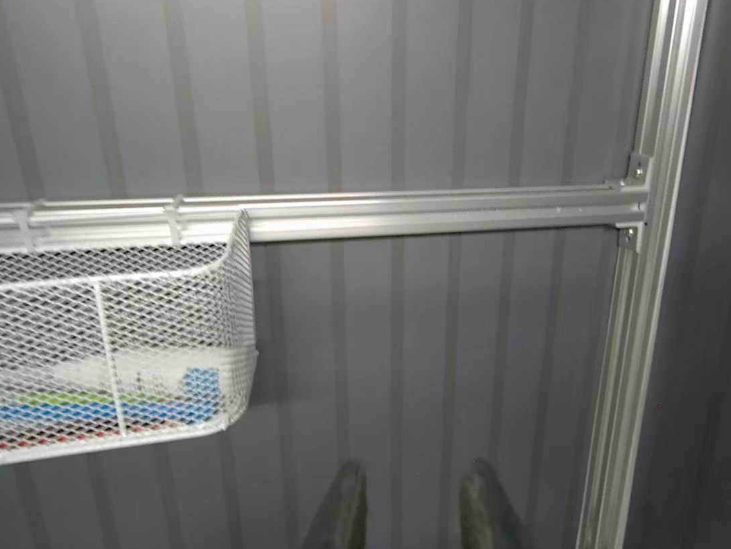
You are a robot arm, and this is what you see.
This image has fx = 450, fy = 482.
**Question:** Tell me the distance between the camera and the point at (713, 444).
A) 238 mm
B) 394 mm
**Answer:** B

**Question:** Find the depth of the point at (547, 45).
A) 759 mm
B) 372 mm
C) 183 mm
**Answer:** B

**Question:** Work out how far the point at (713, 444) is from the point at (40, 404).
A) 535 mm
B) 982 mm
**Answer:** A

**Question:** Depth to the point at (726, 482), please.
A) 384 mm
B) 258 mm
**Answer:** A

